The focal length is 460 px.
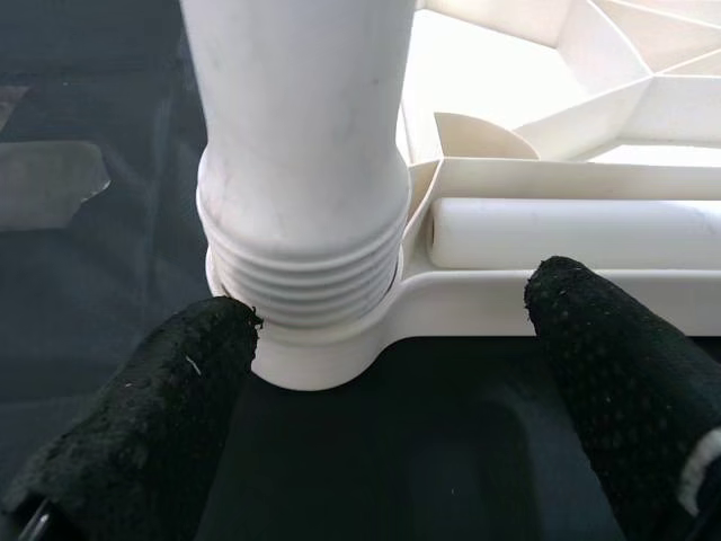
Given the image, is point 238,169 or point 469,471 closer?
point 238,169

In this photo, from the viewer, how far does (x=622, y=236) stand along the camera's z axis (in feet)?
0.534

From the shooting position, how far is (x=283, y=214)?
0.090m

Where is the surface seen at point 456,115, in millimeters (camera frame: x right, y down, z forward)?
(32, -63, 181)

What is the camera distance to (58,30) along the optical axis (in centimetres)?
25.6

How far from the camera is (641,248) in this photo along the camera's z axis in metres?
0.162

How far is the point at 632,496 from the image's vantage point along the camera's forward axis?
0.221 feet

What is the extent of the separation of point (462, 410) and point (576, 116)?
0.142 meters

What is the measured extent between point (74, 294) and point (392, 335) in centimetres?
10.9

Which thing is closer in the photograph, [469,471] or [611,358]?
[611,358]

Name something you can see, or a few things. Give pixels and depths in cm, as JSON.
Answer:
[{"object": "socket", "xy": [305, 338], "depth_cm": 11.7}]

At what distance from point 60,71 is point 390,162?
233 mm

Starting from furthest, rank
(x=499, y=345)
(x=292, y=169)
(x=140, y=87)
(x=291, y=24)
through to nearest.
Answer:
(x=140, y=87) > (x=499, y=345) > (x=292, y=169) > (x=291, y=24)

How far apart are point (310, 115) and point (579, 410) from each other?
0.226ft

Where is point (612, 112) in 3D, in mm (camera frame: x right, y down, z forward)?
(114, -79, 221)

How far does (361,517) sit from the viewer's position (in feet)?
0.403

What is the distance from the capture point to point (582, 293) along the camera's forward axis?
3.30 inches

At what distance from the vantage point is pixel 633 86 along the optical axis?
0.217m
